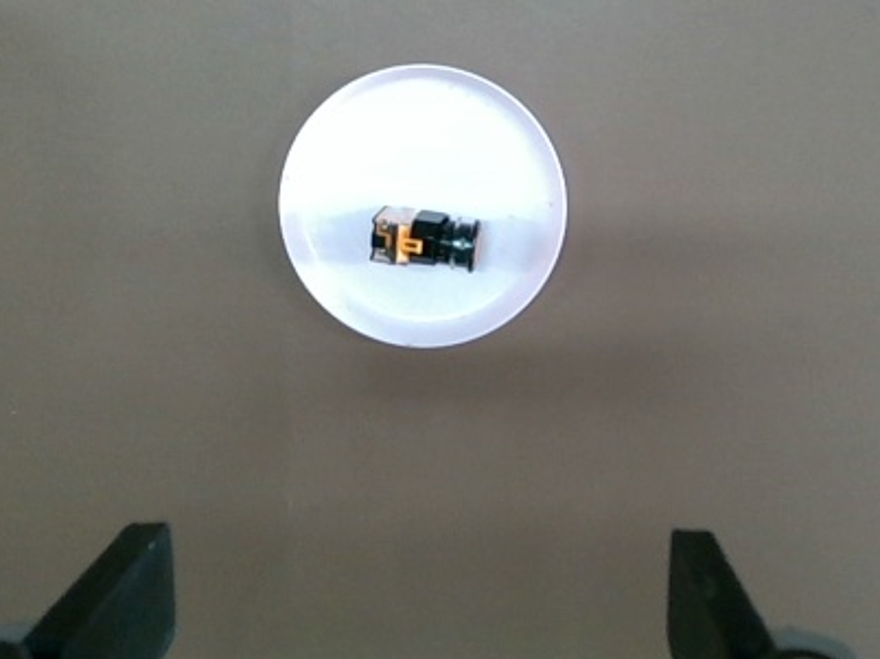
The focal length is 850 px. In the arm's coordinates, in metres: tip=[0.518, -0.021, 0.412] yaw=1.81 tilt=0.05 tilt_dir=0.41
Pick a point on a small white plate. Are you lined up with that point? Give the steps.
Small white plate: at (436, 141)
Going straight down, the gripper lands at: (456, 239)
Error right in the image ≈ -0.012 m
Error up in the image ≈ 0.060 m
Image right, in the arm's axes = (cos(yaw), sin(yaw)) = (cos(1.81), sin(1.81)) = (-0.237, 0.972)
Image up, in the arm's axes = (-sin(yaw), cos(yaw)) = (-0.972, -0.237)
Move = error right × image right + error up × image up = -0.012 × (-0.237, 0.972) + 0.060 × (-0.972, -0.237) = (-0.055, -0.026) m
Goal = tip + move = (0.518, -0.021) + (-0.055, -0.026) = (0.463, -0.047) m
Distance to move = √((-0.055)² + (-0.026)²) = 0.061 m
Lined up (within 0.02 m)? 0.061 ≥ 0.02, so no
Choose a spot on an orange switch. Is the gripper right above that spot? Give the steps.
Orange switch: at (421, 239)
Going straight down, the gripper lands at: (456, 239)
Error right in the image ≈ -0.022 m
Error up in the image ≈ 0.000 m
Image right, in the arm's axes = (cos(yaw), sin(yaw)) = (cos(1.81), sin(1.81)) = (-0.237, 0.972)
Image up, in the arm's axes = (-sin(yaw), cos(yaw)) = (-0.972, -0.237)
Move = error right × image right + error up × image up = -0.022 × (-0.237, 0.972) + 0.000 × (-0.972, -0.237) = (0.005, -0.021) m
Goal = tip + move = (0.518, -0.021) + (0.005, -0.021) = (0.523, -0.042) m
Distance to move = √(0.005² + (-0.021)²) = 0.022 m
Lined up (within 0.02 m)? 0.022 ≥ 0.02, so no
